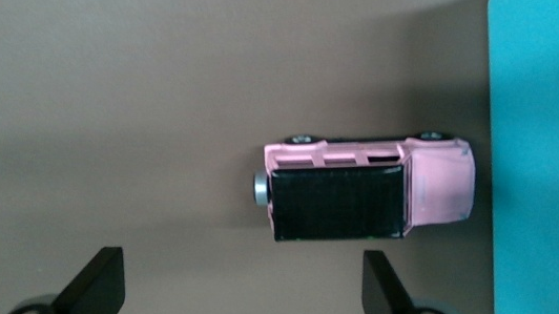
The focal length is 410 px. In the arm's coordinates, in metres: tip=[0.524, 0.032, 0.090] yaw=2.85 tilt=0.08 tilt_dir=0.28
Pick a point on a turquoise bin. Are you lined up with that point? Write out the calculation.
Turquoise bin: at (547, 16)
Where the gripper would land: (259, 205)
Gap right in the picture ≈ 0.104 m
Gap up in the picture ≈ 0.093 m
Picture right, in the arm's axes = (cos(yaw), sin(yaw)) = (cos(2.85), sin(2.85)) = (-0.958, 0.287)
Picture up, in the arm's axes = (-sin(yaw), cos(yaw)) = (-0.287, -0.958)
Move = gap right × picture right + gap up × picture up = 0.104 × (-0.958, 0.287) + 0.093 × (-0.287, -0.958) = (-0.126, -0.059) m
Goal = tip + move = (0.524, 0.032) + (-0.126, -0.059) = (0.398, -0.027) m
Distance to move = √((-0.126)² + (-0.059)²) = 0.139 m
Lined up (within 0.02 m)? 0.139 ≥ 0.02, so no
